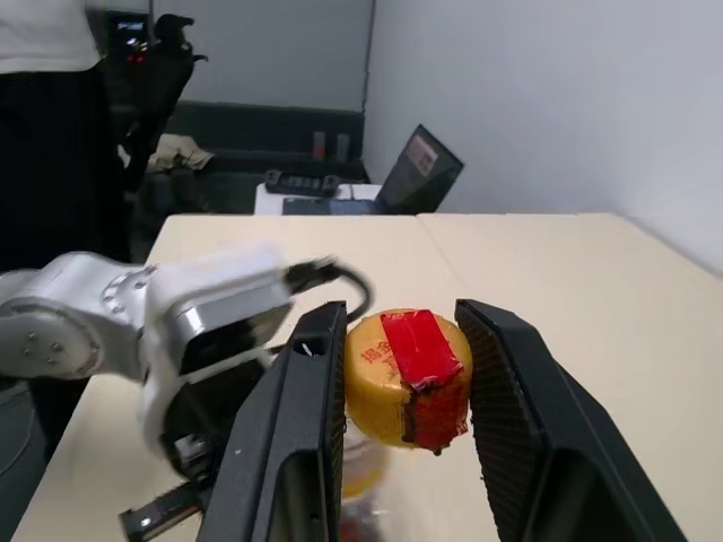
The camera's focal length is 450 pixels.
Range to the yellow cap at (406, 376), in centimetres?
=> approximately 8.1 centimetres
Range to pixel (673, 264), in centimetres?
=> approximately 66.9 centimetres
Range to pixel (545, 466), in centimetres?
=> approximately 6.3 centimetres
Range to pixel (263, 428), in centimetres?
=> approximately 6.5 centimetres
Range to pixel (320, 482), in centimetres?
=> approximately 6.3 centimetres
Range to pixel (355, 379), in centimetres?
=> approximately 8.4 centimetres
